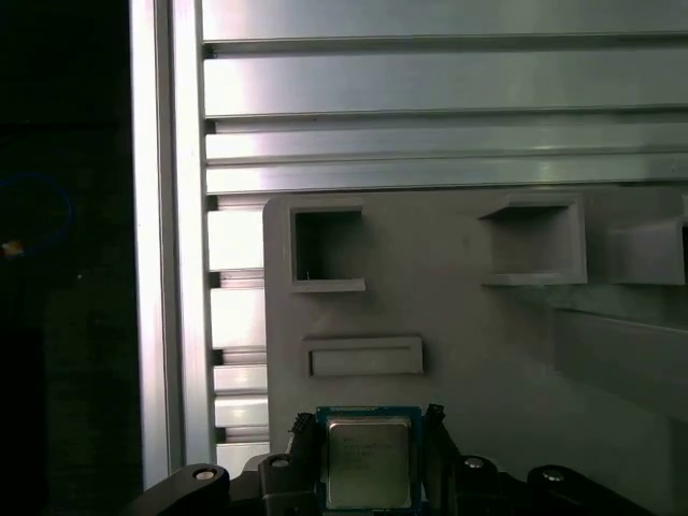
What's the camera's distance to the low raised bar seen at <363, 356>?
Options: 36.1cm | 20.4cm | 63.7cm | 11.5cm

20.4cm

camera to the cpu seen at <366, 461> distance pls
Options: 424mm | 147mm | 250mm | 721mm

147mm

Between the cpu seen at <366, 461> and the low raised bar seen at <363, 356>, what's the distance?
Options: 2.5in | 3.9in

2.5in

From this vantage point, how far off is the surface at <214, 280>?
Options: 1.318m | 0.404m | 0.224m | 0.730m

0.224m

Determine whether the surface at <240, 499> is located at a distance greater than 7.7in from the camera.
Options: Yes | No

No

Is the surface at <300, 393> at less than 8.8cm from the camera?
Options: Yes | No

No

